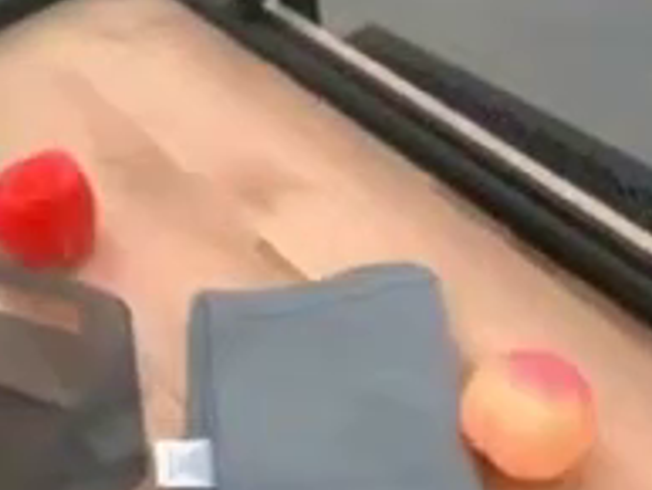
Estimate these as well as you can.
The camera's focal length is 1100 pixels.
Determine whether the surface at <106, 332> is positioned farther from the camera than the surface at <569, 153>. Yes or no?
No
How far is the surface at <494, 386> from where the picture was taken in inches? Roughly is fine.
17 in
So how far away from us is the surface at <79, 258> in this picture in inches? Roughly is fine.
23 in
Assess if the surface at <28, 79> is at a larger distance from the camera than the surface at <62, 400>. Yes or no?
Yes
